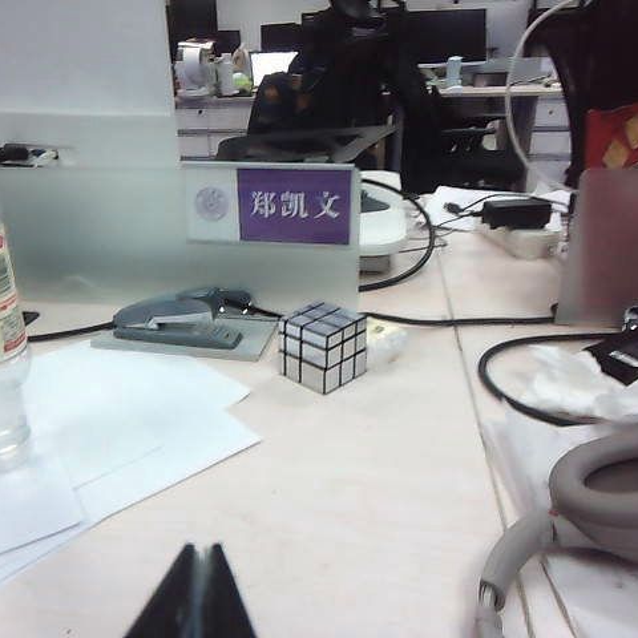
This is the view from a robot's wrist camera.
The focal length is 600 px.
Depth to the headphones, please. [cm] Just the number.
35.6
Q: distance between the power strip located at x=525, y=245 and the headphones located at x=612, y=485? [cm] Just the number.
53.3
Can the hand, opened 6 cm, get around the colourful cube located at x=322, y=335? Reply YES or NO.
NO
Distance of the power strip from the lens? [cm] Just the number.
82.6
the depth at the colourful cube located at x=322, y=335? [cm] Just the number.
50.7
